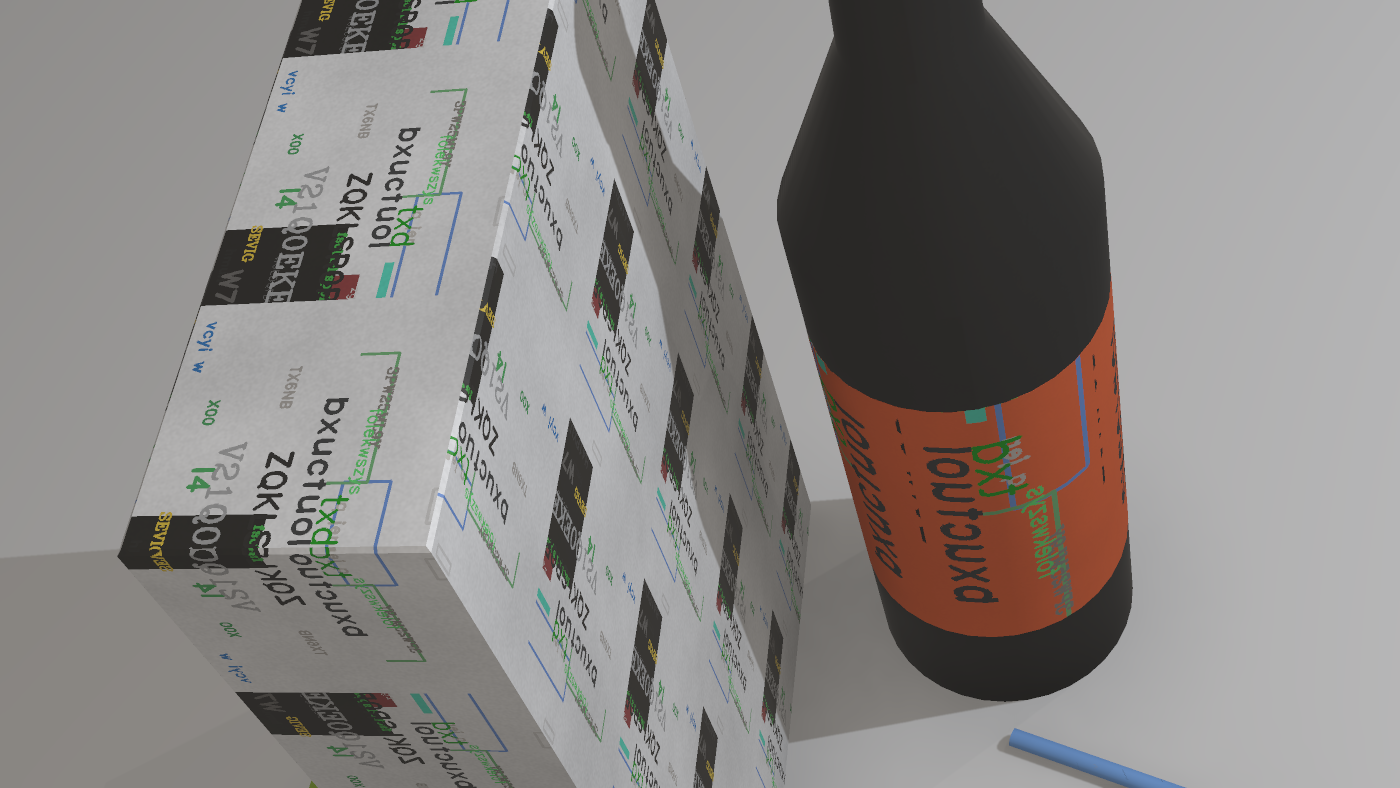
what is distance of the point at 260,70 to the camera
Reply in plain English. Maybe 818 mm.
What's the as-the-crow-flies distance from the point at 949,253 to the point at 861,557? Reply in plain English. Approximately 211 mm.
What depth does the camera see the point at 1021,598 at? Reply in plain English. About 528 mm from the camera.
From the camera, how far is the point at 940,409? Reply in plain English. Close to 458 mm.
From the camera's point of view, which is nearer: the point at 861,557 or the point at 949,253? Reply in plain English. The point at 949,253 is nearer the lens.
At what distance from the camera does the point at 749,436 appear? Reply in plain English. Depth: 542 mm.
